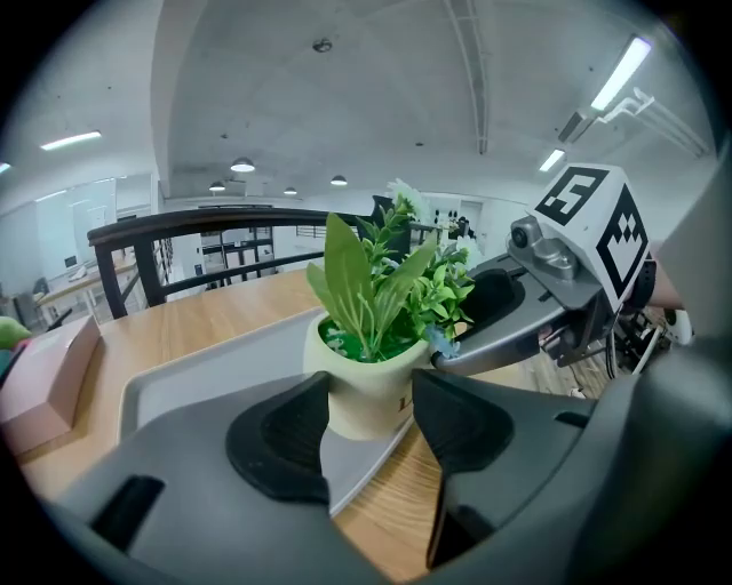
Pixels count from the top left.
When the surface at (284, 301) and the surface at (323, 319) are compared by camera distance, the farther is the surface at (284, 301).
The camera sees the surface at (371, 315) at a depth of 10.6 cm.
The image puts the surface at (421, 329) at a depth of 10.8 cm.
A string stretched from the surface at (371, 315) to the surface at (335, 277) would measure 3.2 cm.
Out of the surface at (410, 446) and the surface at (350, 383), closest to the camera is the surface at (350, 383).
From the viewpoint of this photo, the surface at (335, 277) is 10.3 cm away.
